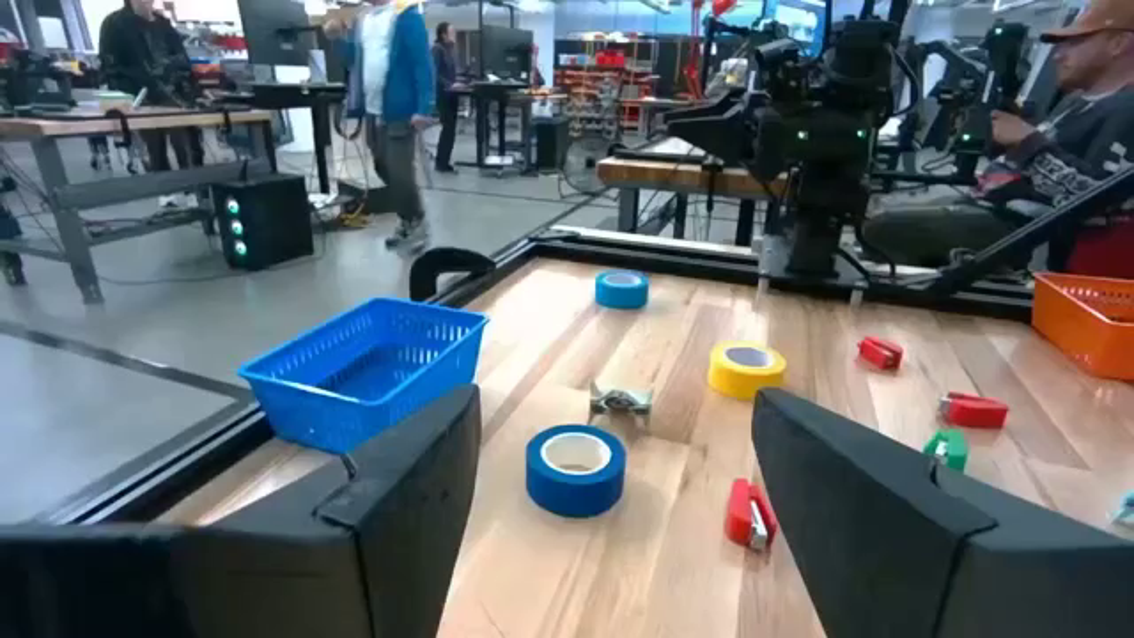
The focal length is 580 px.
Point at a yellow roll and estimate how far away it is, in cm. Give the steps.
Location: (746, 364)
Opposite edges: (711, 362), (781, 379)
Span in pixels = sqrt((781 - 711)^2 + (379 - 362)^2) = 72 px
Actual span ≈ 5.8 cm
Depth = focal length * actual span / span in pixels = 580 * 5.8 / 72 = 46.7 cm
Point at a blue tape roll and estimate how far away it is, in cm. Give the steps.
Location: (576, 454)
Opposite edges: (527, 471), (624, 471)
Span in pixels = 624 - 527 = 97 px
Actual span ≈ 5.8 cm
Depth = focal length * actual span / span in pixels = 580 * 5.8 / 97 = 34.7 cm
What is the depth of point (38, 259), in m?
3.030
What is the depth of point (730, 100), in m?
0.600
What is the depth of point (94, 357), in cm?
213.8
